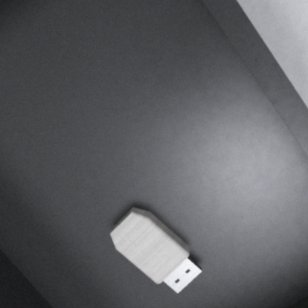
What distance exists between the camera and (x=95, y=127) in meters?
0.203

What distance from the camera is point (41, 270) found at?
0.729 feet

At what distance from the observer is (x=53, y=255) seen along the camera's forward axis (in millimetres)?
220

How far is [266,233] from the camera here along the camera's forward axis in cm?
20.8

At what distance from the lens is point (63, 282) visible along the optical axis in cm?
22.3

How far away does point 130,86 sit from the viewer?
0.649ft

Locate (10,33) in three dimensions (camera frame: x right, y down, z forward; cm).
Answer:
(-5.2, -4.4, 19.7)

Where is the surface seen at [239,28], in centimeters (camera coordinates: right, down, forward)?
(2.3, -3.4, 14.1)

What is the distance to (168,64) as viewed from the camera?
19.4cm

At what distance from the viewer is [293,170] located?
20.0 cm

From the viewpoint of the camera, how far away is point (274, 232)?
20.8 cm

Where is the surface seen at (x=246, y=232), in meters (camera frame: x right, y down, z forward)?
(0.038, 0.032, 0.209)
